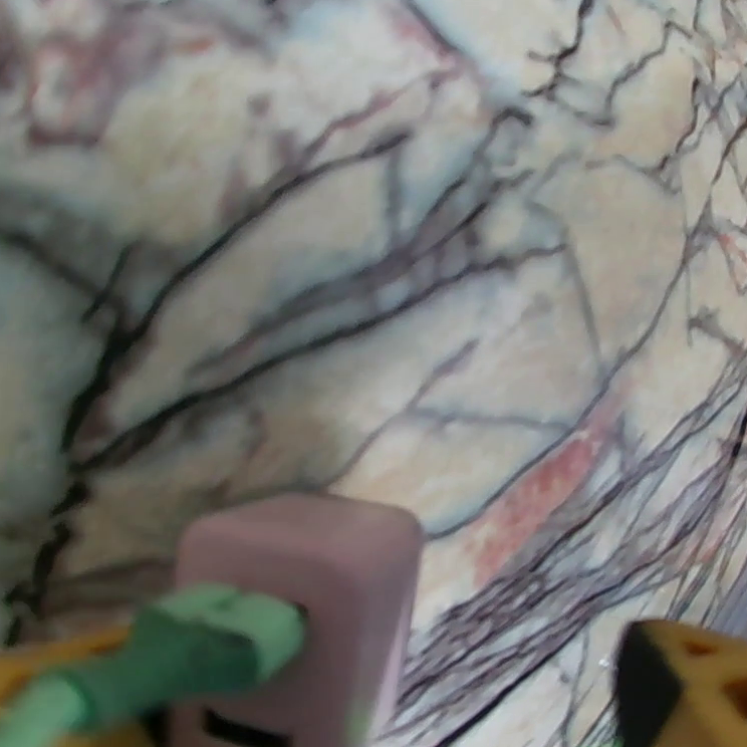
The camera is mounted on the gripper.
Can you confirm the jaws are lined up with the pink plug located at (341, 558) to within 4 cm?
1: No
2: Yes
Answer:
2
